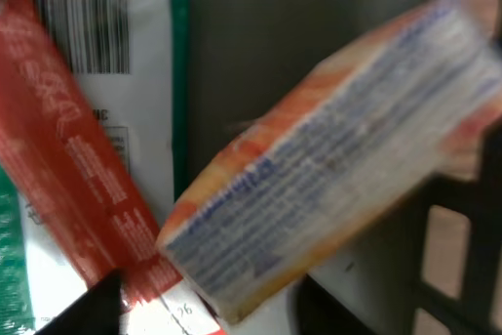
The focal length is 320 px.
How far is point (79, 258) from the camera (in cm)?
9.8
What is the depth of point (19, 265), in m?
0.107
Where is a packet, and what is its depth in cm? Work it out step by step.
Position in the image: (407, 94)
Edge pixels: (182, 274), (481, 34)
Size in the image = √((481 - 182)² + (274 - 34)²) = 383 px
True size ≈ 7.2 cm
Distance = focal length · true size / size in the image = 320 · 7.2 / 383 = 6.0 cm
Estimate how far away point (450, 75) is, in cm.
5.8
